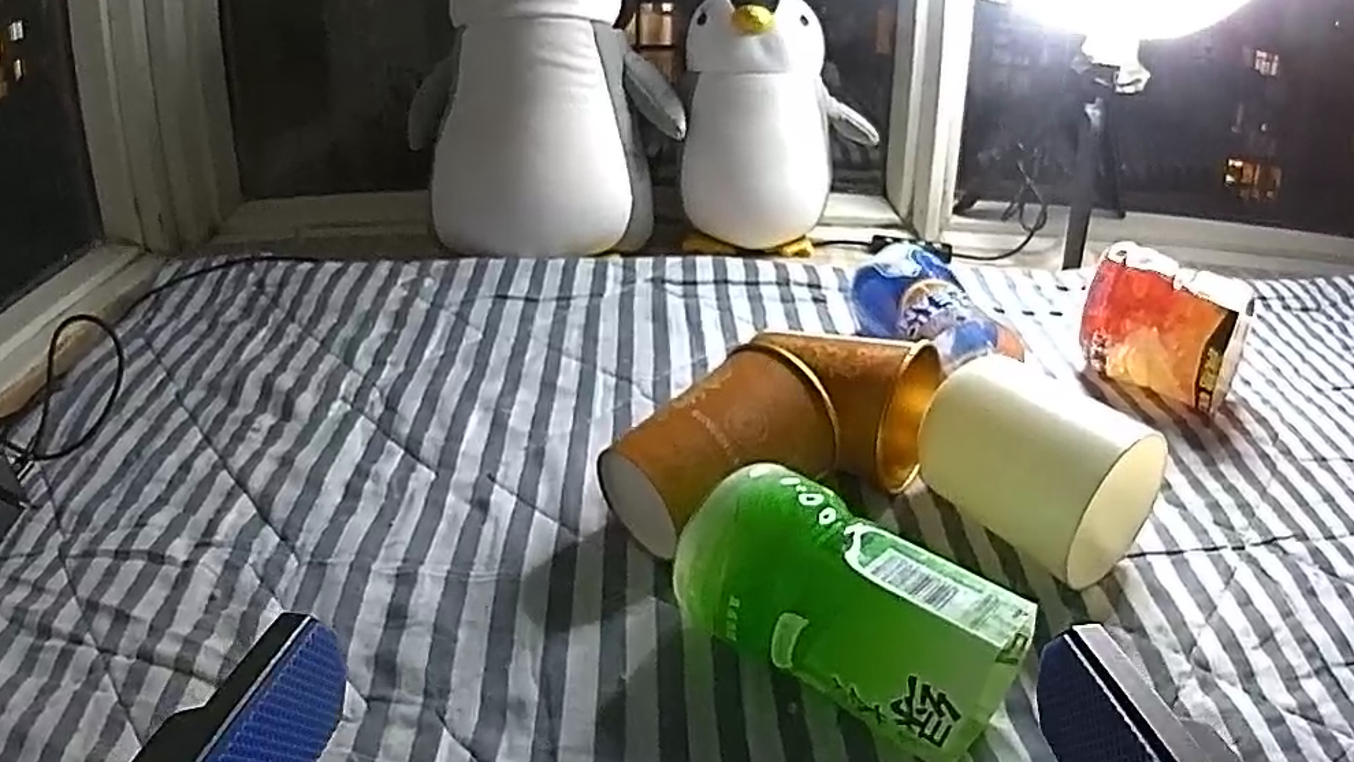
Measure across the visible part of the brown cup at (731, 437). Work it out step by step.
Real size: about 10.1 cm
Endpoints: (609, 504), (821, 390)
Apparent size = sqrt((821 - 609)^2 + (504 - 390)^2) = 241 px
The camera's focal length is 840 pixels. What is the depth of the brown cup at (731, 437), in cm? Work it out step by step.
Distance = focal length * real size / apparent size = 840 * 10.1 / 241 = 35.2 cm
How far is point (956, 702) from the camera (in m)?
0.23
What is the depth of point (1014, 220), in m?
0.70
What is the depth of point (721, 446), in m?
0.33
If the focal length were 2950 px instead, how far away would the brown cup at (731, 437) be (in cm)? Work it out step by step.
Distance = focal length * real size / apparent size = 2950 * 10.1 / 241 = 123.6 cm
